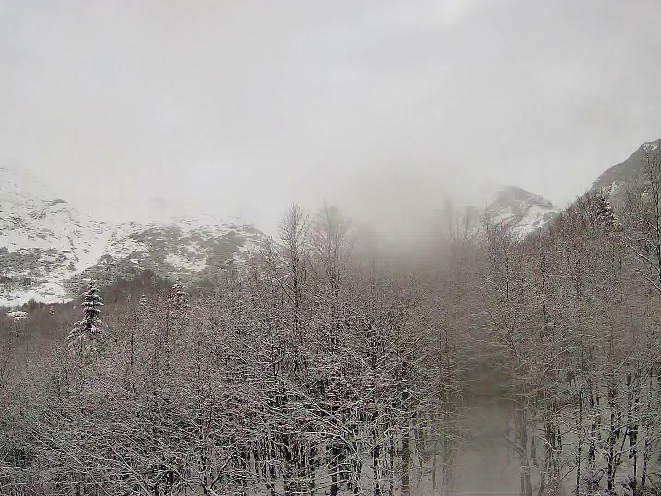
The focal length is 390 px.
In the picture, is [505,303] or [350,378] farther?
[505,303]

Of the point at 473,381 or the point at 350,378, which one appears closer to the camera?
the point at 350,378

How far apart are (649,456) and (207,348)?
18095 millimetres

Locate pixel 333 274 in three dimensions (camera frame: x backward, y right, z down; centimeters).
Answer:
(-1723, 14, 115)

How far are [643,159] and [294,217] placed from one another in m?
15.4

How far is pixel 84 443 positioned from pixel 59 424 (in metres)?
2.83

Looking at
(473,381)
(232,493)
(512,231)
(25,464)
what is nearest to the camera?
(232,493)

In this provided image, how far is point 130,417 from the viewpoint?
50.7 feet

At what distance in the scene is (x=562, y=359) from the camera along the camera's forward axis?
17483 mm

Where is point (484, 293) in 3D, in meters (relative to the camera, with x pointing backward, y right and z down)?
(-21.35, 8.54, 2.52)

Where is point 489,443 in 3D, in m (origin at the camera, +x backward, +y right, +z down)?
(-21.08, 8.69, 10.63)

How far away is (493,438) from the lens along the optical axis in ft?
70.0

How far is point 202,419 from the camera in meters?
15.4

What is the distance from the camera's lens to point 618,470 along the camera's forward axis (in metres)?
15.1

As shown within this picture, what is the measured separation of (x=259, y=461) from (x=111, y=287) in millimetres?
51172

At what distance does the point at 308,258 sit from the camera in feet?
59.3

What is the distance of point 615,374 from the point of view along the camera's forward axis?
574 inches

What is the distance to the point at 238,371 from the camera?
55.5 ft

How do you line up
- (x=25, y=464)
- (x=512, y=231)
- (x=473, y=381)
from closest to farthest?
(x=25, y=464)
(x=473, y=381)
(x=512, y=231)

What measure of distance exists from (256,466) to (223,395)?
14.0ft

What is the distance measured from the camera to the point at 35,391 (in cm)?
2077

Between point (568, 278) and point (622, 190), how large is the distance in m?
9.25

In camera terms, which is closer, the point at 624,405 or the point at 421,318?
the point at 624,405
